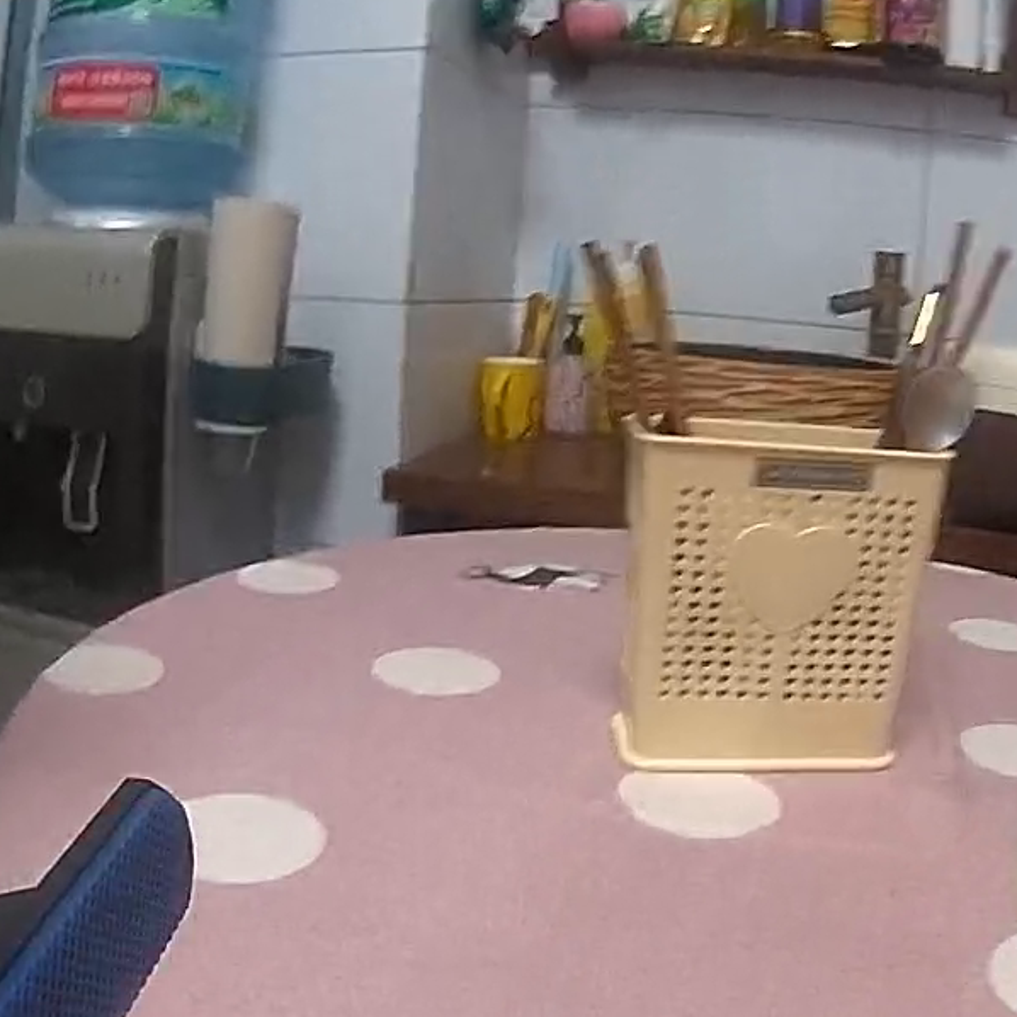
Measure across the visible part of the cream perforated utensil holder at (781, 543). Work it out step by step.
Physical size: about 13.1 cm
Opposite edges: (630, 591), (914, 602)
Size in pixels = sqrt((914 - 630)^2 + (602 - 591)^2) = 284 px
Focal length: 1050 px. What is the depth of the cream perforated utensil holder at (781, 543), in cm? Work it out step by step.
Distance from the camera = focal length * physical size / size in pixels = 1050 * 13.1 / 284 = 48.4 cm
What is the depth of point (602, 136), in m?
1.487
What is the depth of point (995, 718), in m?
0.546
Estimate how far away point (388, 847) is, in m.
0.379
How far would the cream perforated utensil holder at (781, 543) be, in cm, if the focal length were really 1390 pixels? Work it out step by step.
Distance from the camera = focal length * physical size / size in pixels = 1390 * 13.1 / 284 = 64.1 cm
